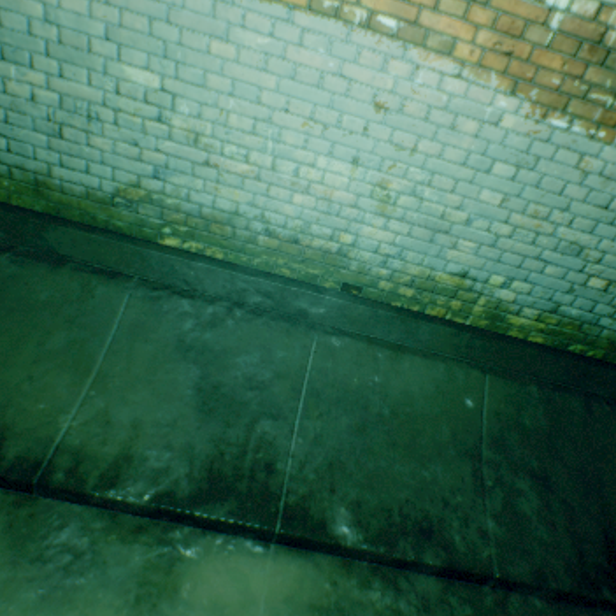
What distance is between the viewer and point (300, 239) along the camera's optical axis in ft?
12.1

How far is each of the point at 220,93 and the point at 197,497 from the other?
7.28ft

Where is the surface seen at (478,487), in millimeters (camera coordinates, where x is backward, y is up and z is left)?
(-3529, -1127, -1090)

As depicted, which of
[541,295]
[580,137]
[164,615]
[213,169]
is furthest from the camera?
[541,295]

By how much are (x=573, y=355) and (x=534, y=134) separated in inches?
67.9

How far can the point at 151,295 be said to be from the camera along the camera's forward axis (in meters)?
3.79

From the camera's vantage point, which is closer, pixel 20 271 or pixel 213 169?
pixel 213 169

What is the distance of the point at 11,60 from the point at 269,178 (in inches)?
60.2

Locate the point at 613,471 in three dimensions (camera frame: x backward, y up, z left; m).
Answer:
(-3.78, -1.13, -2.13)

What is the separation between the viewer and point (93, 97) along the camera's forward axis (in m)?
3.27

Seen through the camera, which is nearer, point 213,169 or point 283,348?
point 213,169

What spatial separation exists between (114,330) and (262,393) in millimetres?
1010

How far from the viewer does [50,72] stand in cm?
322

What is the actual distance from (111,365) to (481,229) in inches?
96.3

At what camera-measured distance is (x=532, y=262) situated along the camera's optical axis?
11.7 ft

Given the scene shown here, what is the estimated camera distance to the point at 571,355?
12.9 feet

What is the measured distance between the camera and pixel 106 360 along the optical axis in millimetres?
3572

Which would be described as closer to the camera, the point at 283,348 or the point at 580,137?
the point at 580,137

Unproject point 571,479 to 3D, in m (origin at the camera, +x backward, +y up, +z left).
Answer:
(-3.70, -1.15, -1.78)

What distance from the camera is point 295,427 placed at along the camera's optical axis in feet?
11.6

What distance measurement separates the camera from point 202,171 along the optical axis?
3.46 metres

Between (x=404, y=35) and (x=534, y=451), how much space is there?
2771 millimetres

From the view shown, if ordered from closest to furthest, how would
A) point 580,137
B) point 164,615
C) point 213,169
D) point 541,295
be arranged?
point 164,615, point 580,137, point 213,169, point 541,295
